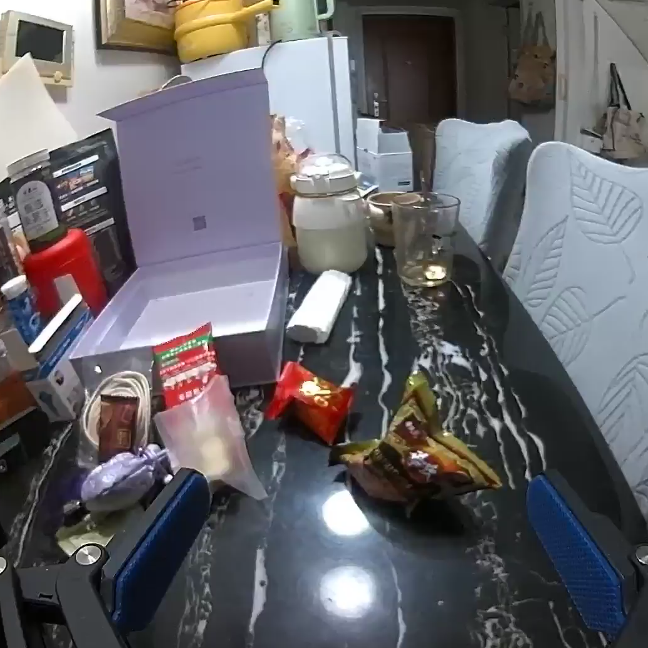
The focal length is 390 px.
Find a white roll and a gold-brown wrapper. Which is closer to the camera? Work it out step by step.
White roll: pixel (318, 306), depth ≈ 42.4 cm
Gold-brown wrapper: pixel (415, 463), depth ≈ 20.9 cm
Depths: 20.9 < 42.4
Closer to the camera: gold-brown wrapper
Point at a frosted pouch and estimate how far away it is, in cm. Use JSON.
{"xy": [214, 432], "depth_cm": 25.3}
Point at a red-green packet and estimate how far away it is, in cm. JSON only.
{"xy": [186, 366], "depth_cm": 30.0}
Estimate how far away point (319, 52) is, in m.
0.849
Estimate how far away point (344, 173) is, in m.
0.447
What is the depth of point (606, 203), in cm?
37.1
